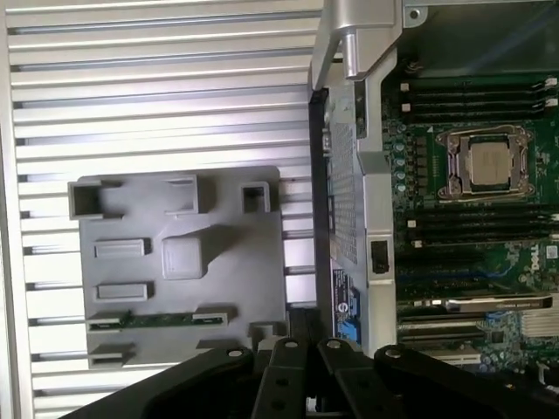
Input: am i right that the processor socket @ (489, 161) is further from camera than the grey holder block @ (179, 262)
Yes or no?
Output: Yes
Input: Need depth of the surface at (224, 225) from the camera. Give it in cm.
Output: 36.8 cm, roughly.
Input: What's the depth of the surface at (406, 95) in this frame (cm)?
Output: 34.8 cm, roughly.
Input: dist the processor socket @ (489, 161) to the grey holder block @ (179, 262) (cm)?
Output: That's roughly 31.5 cm.
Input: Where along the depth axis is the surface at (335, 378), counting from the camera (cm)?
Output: That's 8.8 cm.
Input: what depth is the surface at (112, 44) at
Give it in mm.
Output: I'd say 375 mm.
